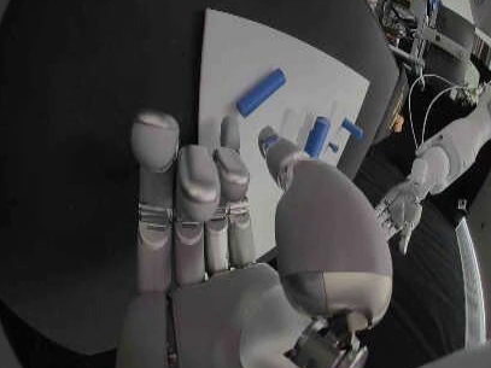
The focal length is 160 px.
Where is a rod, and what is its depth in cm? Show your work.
Pixel: (259, 92)
Opposite edges: (238, 111), (283, 72)
Apparent size = sqrt((283 - 238)^2 + (111 - 72)^2) = 60 px
Physical size ≈ 5.4 cm
Distance = focal length * physical size / apparent size = 160 * 5.4 / 60 = 14.4 cm
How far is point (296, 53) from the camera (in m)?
0.154
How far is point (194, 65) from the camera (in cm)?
11.2
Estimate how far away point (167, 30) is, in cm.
8.8
